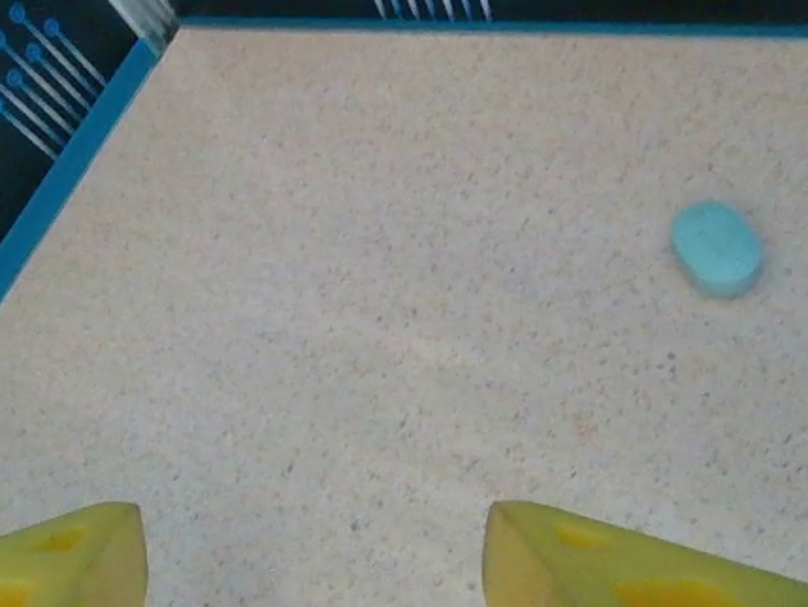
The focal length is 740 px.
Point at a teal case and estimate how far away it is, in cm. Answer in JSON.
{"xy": [714, 251], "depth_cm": 43.6}
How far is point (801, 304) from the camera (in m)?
0.42
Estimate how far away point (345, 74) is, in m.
0.70
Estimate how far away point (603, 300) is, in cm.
47.6
